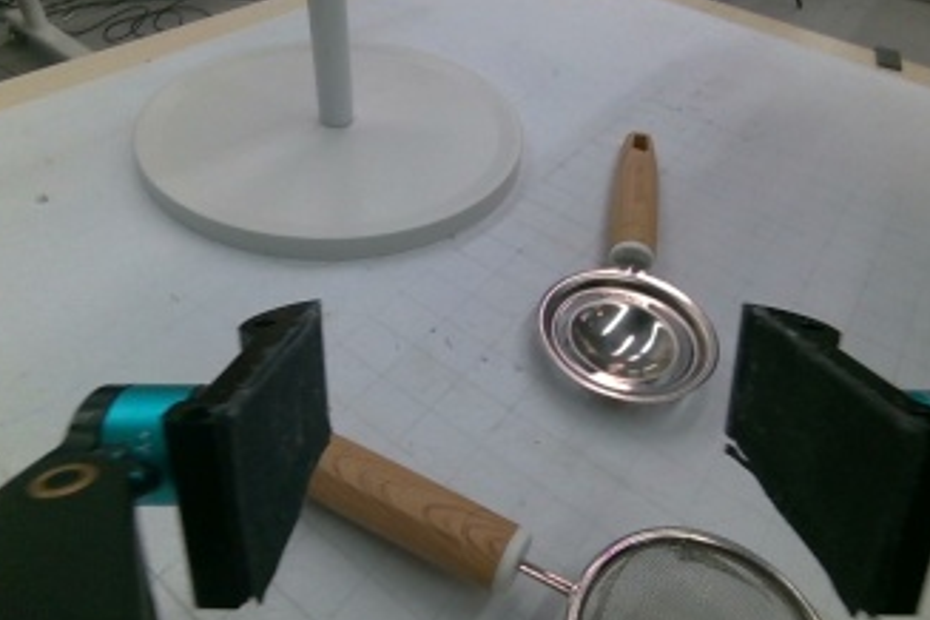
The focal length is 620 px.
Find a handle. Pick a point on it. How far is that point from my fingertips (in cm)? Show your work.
Where the fingertips would meet: at (522, 352), depth ≈ 11.4 cm
Handle: at (388, 499), depth ≈ 18.1 cm
Ahead = object depth − fingertip depth = 18.1 − 11.4 = 6.7 cm
Right of the fingertips ≈ -3.4 cm
Down from the fingertips ≈ 4.7 cm
Total distance = √(ahead² + right² + down²) = √(6.7² + (-3.4)² + 4.7²) = 8.9 cm
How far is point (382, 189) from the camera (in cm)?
30.5
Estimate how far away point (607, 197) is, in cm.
33.6
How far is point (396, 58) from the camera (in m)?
0.404
